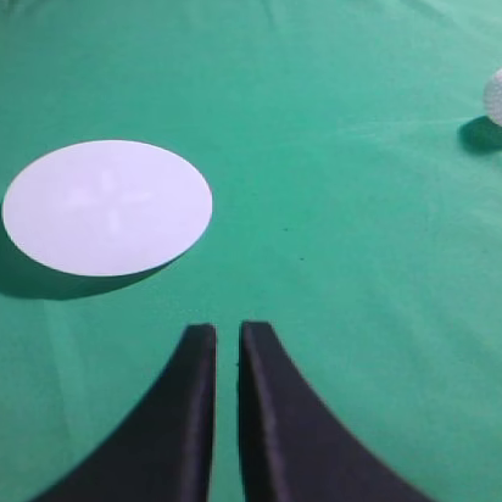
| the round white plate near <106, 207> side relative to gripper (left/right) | Left. |
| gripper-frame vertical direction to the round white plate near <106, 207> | Down. |
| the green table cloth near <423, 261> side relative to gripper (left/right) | Right. |
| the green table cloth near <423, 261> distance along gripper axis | 17.1 cm. |
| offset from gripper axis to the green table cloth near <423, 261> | Right: 9.9 cm, then down: 5.8 cm. |
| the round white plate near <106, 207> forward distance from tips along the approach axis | 22.0 cm. |
